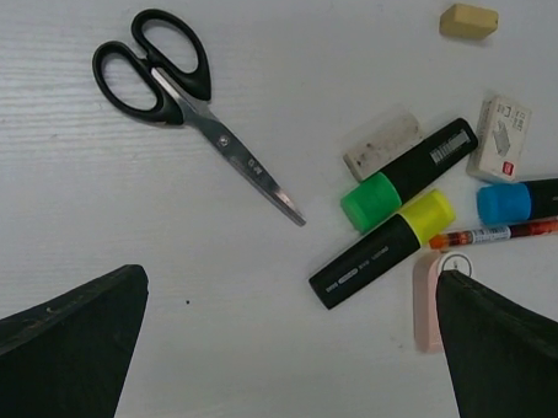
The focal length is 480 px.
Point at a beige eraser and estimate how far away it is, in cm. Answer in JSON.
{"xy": [465, 21], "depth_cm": 31.3}
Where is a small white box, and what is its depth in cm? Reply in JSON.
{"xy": [495, 160], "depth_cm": 32.2}
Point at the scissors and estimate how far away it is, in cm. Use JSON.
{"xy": [183, 92], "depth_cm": 28.6}
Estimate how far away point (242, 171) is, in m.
0.295
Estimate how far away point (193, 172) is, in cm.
29.1
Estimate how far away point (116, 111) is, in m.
0.281
